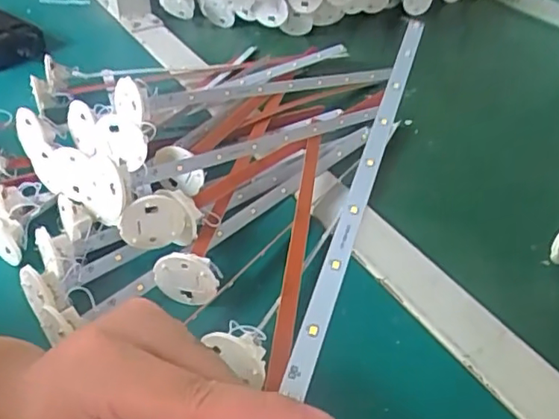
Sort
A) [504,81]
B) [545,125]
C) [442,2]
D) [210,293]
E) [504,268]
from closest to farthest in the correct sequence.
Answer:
[210,293] → [504,268] → [545,125] → [504,81] → [442,2]

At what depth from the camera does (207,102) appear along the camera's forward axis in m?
0.50

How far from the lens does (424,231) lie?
1.409 feet

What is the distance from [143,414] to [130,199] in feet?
0.59

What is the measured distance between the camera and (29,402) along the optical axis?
0.20 m

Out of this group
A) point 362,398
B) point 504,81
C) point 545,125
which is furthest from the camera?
point 504,81

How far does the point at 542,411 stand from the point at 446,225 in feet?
0.51

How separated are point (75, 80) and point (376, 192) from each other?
31.0 cm

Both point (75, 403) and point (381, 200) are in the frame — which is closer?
point (75, 403)

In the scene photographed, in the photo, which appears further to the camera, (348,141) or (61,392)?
(348,141)

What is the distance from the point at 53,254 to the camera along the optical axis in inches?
13.83

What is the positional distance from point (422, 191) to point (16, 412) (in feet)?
1.08

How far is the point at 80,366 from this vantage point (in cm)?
19.2

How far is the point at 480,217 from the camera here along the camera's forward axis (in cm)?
43.5

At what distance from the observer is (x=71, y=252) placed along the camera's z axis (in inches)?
14.80

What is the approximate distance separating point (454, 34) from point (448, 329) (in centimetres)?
60.2

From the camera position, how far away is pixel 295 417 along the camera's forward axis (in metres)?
0.18

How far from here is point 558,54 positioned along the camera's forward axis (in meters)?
0.67

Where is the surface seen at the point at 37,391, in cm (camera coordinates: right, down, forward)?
(-8.3, 6.2, 20.3)

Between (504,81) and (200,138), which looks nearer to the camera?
(200,138)

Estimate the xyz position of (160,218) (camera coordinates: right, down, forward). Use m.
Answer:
(-0.071, 0.005, 0.357)

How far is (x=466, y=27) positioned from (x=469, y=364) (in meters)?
0.63

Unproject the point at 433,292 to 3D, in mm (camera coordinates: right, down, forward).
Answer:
(95, 52, 368)
